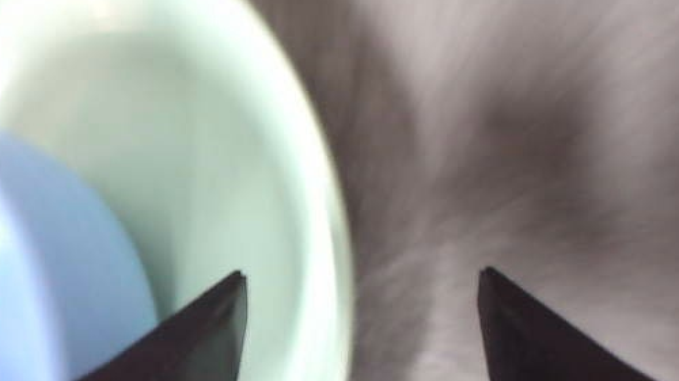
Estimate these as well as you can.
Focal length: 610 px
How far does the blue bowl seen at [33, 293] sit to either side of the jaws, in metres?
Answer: 0.068 metres to the left
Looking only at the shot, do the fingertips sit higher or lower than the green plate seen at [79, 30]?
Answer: lower
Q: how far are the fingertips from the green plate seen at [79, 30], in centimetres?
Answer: 14.0 centimetres
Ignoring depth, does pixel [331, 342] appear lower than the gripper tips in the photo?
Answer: yes
